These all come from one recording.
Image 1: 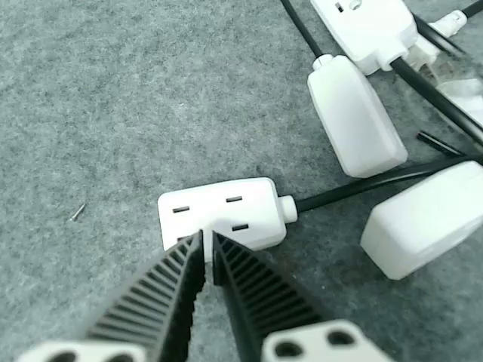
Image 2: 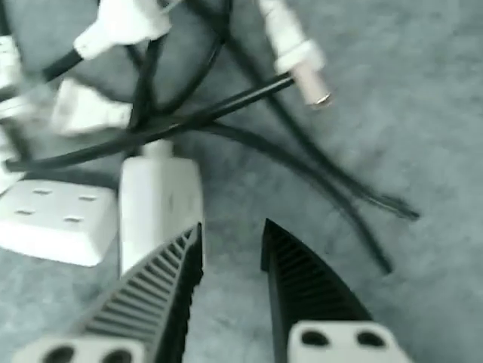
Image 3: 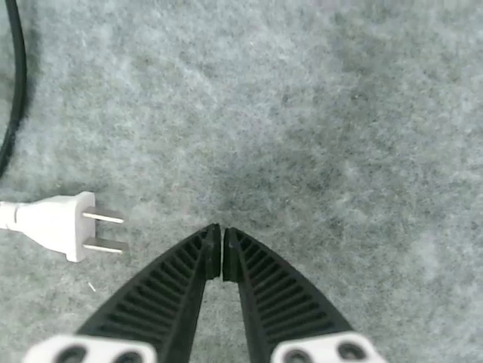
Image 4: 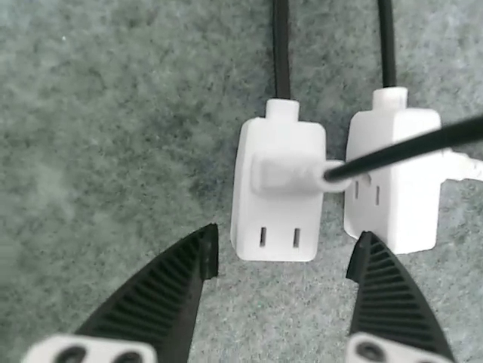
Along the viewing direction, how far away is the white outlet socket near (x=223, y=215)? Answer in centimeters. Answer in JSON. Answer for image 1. {"value_cm": 13.6}
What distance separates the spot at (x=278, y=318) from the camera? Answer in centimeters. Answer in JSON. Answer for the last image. {"value_cm": 15.4}
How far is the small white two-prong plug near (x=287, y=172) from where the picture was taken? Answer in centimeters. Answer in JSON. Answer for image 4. {"value_cm": 11.7}
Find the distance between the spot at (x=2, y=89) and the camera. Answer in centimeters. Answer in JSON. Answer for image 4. {"value_cm": 11.6}
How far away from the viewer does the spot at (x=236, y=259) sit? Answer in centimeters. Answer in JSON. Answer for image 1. {"value_cm": 10.6}
